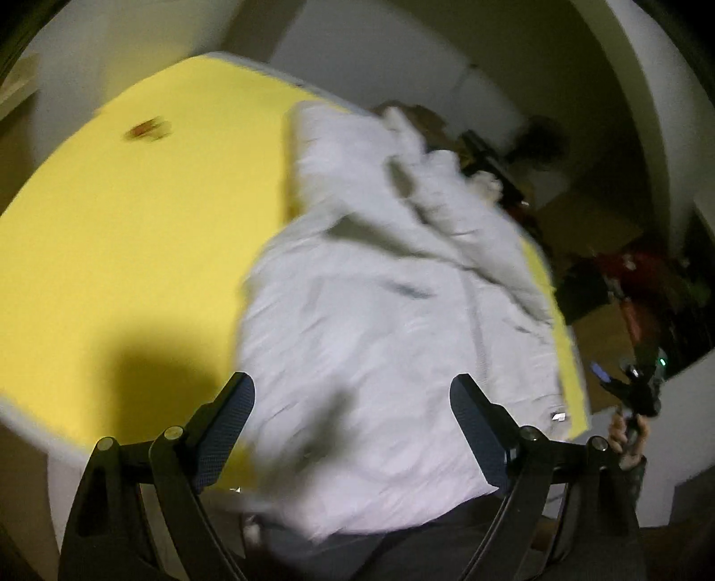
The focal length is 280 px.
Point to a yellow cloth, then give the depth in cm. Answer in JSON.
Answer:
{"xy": [133, 233], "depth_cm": 19.7}

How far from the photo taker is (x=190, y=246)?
0.225 metres

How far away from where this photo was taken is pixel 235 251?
0.806 ft

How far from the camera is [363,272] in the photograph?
11.04 inches

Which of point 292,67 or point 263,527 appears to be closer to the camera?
point 263,527

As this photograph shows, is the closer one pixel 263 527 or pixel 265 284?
pixel 263 527

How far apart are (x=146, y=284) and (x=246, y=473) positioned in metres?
0.171

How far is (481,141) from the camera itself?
4.919ft

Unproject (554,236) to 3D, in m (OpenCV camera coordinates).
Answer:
(1.852, -0.569, 1.965)

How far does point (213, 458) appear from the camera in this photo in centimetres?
7.1

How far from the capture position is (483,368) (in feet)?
1.082

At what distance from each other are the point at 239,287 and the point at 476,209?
0.426 m

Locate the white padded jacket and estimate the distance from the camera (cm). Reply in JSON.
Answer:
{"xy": [380, 313], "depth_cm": 27.2}

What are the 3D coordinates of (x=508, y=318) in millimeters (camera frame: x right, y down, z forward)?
(265, 32, 411)

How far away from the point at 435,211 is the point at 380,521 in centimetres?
36.0

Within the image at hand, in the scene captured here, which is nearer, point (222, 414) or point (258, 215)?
point (222, 414)

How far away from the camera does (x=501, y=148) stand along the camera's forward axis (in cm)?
169.3

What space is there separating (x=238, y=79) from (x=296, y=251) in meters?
0.464

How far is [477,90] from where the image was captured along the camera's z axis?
1.313 meters
